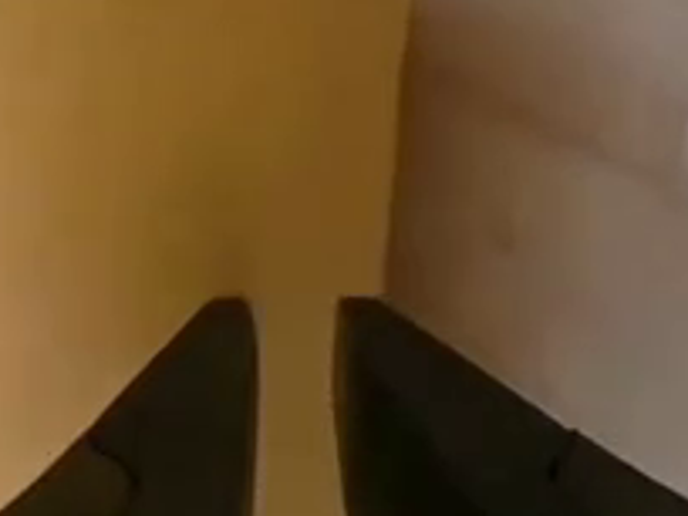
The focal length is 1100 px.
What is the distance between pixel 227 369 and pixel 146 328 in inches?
1.37

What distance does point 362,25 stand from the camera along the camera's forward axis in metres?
0.14

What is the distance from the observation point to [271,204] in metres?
0.13

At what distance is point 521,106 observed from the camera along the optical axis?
0.503ft

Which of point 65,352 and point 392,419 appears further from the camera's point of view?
point 65,352

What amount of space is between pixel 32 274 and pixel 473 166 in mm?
69

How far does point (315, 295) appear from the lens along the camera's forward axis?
135 millimetres

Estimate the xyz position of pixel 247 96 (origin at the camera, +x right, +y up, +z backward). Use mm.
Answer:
(-11, 19, -124)

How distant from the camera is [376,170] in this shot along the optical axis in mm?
146

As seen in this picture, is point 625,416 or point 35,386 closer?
point 35,386

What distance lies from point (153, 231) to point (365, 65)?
0.131 feet

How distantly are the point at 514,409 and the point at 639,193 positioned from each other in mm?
72

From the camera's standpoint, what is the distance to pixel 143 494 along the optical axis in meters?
0.07

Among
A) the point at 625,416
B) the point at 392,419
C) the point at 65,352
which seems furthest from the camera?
the point at 625,416

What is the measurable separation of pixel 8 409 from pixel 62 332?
0.01 m

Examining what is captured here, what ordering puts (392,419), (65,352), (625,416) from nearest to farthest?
(392,419), (65,352), (625,416)

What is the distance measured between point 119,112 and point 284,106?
0.02 m

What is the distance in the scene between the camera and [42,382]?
118 millimetres

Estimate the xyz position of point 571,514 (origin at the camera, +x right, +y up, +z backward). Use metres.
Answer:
(0.013, -0.015, -0.068)

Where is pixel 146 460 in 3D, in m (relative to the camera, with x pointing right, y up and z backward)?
(-0.013, -0.013, -0.070)

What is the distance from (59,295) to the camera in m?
0.12

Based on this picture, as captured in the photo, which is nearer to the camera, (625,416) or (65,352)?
(65,352)

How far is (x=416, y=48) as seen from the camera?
160 millimetres
